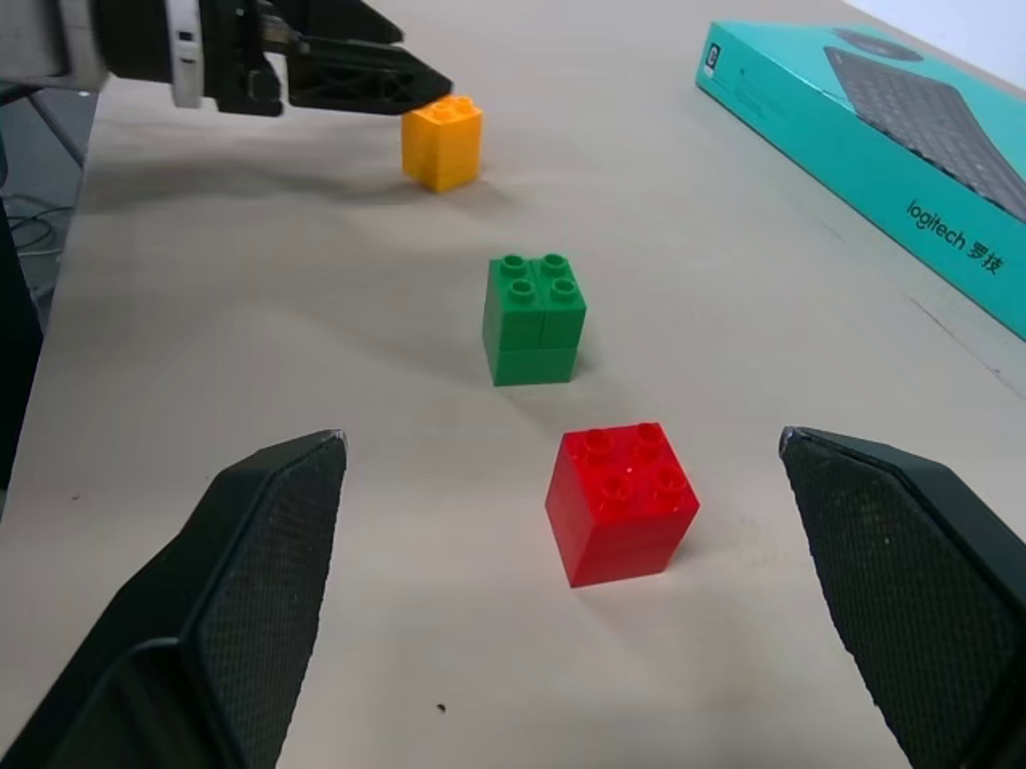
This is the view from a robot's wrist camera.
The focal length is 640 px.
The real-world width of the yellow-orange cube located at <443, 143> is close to four centimetres.
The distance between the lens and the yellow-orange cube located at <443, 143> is thirty-one centimetres.
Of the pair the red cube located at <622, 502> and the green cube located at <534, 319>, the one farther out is the green cube.
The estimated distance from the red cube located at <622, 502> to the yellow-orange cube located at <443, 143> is twenty-two centimetres.
